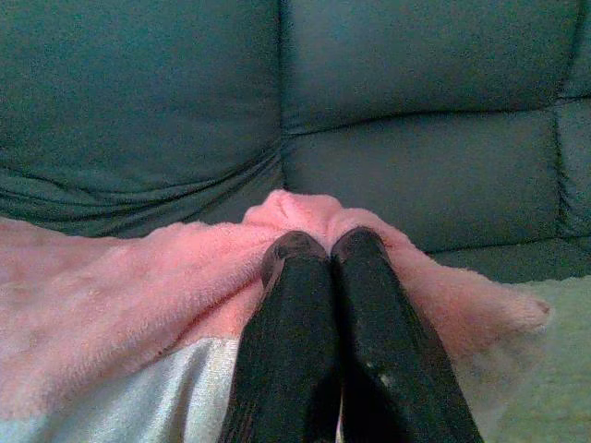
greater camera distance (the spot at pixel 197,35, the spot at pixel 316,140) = spot at pixel 316,140
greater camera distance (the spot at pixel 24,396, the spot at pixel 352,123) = spot at pixel 352,123
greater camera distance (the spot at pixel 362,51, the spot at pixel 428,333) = spot at pixel 362,51
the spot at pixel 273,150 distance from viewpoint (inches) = 23.5
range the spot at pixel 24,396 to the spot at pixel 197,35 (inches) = 19.3
